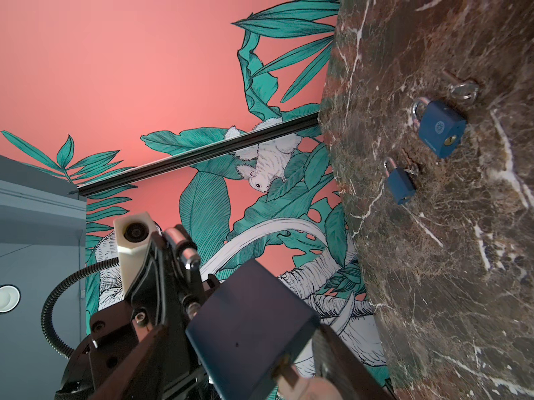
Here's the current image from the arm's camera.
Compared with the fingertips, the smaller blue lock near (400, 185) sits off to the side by 0.213 meters right.
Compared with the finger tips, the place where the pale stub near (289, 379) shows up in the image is lower.
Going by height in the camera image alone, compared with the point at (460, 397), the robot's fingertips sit higher.
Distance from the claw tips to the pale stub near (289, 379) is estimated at 0.026 meters.
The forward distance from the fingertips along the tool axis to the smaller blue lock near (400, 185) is 0.208 meters.
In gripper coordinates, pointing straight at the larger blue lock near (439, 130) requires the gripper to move up.
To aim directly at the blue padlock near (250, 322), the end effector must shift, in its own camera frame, up.
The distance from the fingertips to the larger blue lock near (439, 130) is 0.243 meters.
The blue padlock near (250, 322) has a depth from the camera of 0.086 meters.
